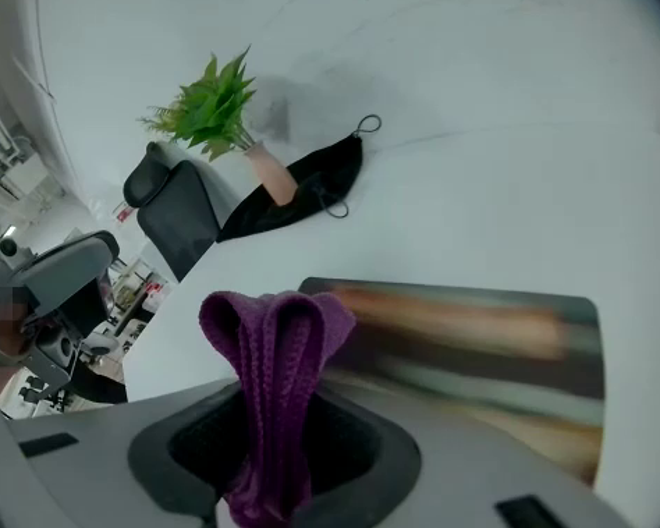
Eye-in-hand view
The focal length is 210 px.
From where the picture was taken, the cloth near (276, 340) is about 83 millimetres away.
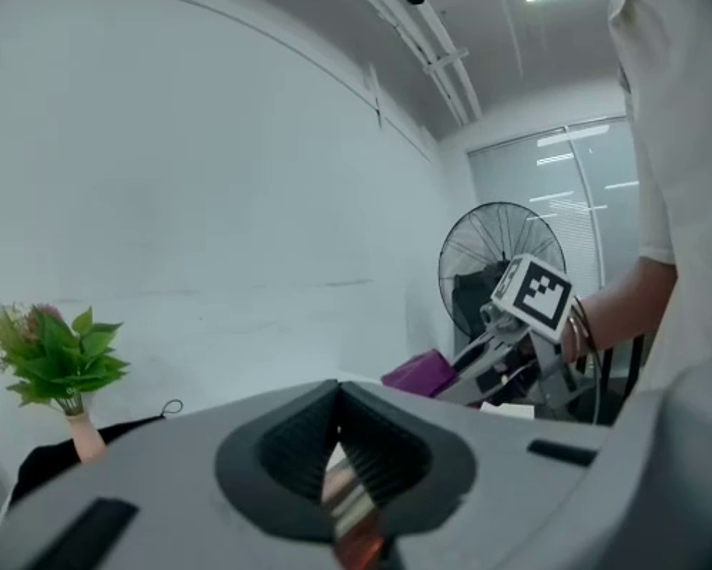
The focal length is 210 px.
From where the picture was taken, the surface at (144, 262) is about 338 millimetres away.
